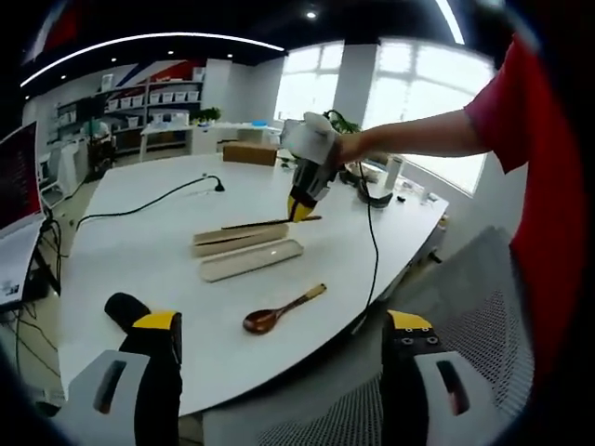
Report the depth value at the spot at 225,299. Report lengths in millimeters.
316 millimeters

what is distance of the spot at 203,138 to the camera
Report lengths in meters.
2.845 meters

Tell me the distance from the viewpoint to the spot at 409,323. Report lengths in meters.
0.083 meters

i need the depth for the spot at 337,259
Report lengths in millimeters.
467 millimeters

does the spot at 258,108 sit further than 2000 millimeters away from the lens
yes

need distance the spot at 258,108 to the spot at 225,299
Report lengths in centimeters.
591.7 centimeters

